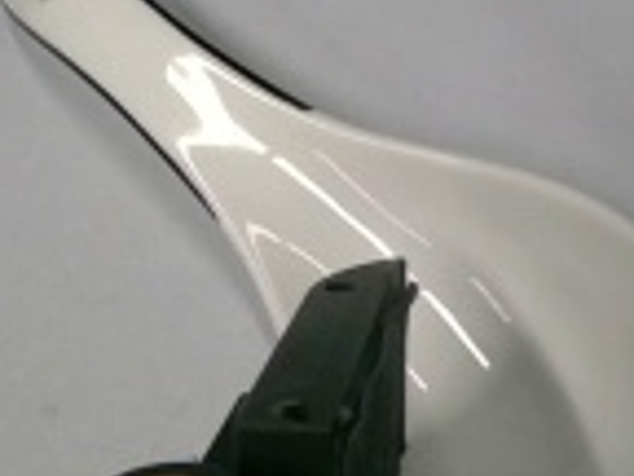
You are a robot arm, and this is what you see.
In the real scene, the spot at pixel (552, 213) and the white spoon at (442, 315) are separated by 1.5cm, point to point.
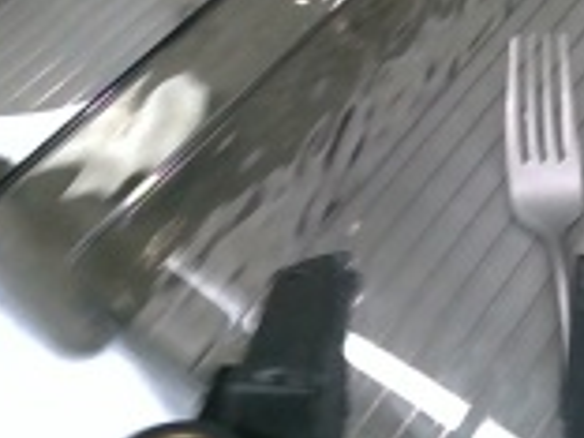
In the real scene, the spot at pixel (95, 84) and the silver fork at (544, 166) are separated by 16.6cm, point to point.
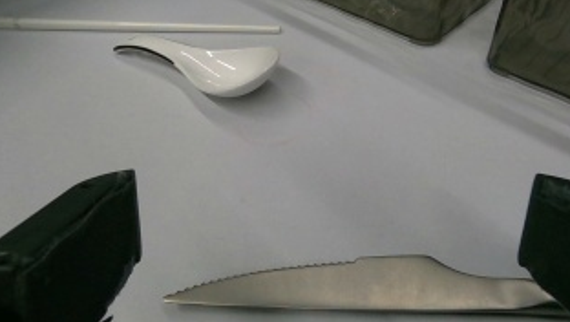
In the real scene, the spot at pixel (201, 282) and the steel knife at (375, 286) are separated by 6.5cm, point to point.
